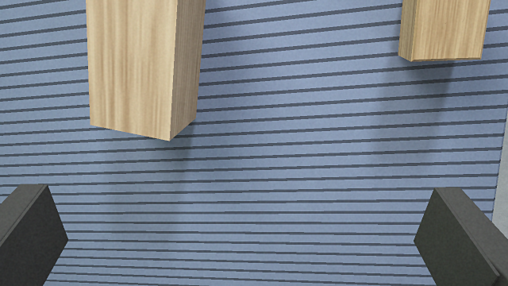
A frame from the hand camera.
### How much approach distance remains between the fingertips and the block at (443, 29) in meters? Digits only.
0.109

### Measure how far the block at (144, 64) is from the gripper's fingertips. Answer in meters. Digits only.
0.132

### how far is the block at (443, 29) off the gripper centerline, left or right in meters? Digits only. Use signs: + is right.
0.105

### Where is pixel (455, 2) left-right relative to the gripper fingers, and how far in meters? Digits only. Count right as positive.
0.109

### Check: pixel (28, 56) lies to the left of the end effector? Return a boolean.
true

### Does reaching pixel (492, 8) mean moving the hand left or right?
right

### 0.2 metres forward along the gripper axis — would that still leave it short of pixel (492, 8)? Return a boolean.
false

